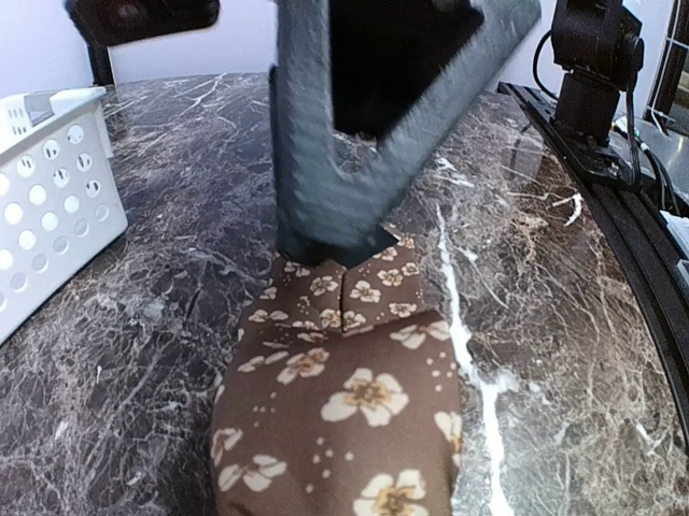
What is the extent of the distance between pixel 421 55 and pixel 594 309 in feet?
0.491

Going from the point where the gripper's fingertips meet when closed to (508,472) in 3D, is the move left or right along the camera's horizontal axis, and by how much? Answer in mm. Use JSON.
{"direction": "right", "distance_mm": 56}

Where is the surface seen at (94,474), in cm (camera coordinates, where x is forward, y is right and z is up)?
(9.5, -8.5, -7.6)

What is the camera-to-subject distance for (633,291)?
0.530 feet

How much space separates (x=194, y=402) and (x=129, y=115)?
381 millimetres

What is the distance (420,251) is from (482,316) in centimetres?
4.9

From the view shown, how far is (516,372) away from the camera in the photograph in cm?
13.1

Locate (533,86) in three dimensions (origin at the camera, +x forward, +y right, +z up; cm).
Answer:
(48.9, 31.8, 27.8)

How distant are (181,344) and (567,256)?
0.672 ft

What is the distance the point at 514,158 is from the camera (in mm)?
273

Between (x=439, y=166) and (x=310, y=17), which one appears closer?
(x=310, y=17)

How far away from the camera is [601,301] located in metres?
0.157

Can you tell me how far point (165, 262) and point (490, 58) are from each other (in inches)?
6.70

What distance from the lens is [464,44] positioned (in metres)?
0.064

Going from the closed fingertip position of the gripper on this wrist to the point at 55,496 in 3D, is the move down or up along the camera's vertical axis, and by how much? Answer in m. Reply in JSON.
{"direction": "down", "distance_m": 0.030}

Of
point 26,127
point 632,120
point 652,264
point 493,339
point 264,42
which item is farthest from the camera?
point 264,42

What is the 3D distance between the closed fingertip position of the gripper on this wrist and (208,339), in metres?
0.078

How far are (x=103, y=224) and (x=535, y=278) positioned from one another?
0.230 metres

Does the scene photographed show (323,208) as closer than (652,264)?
Yes

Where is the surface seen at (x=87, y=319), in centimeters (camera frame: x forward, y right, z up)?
(14.7, -11.8, -2.8)

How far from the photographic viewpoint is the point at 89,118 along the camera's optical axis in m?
0.140

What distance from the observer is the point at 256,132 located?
300 mm

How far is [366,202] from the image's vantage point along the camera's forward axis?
0.065 meters

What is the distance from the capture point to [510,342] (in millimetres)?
142

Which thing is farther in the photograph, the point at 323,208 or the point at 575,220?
the point at 575,220

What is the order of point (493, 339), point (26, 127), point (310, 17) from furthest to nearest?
point (26, 127), point (493, 339), point (310, 17)

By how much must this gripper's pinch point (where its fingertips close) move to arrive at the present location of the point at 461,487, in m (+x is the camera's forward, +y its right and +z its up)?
(0.007, 0.038, -0.019)
